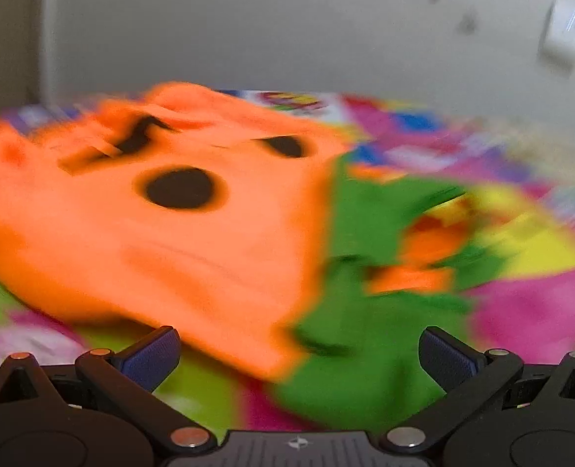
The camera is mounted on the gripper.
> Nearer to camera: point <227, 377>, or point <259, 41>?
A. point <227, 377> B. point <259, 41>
A. point <227, 377>
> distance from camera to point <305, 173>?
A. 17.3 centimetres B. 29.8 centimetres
B. 29.8 centimetres
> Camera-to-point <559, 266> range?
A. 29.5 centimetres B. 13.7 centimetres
A. 29.5 centimetres
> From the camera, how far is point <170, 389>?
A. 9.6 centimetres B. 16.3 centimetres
B. 16.3 centimetres
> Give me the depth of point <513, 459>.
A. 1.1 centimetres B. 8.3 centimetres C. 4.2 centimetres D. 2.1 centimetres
C. 4.2 centimetres
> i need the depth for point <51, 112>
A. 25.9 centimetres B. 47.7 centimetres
B. 47.7 centimetres
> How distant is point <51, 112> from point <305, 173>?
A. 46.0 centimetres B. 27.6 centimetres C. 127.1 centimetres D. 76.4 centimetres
A. 46.0 centimetres
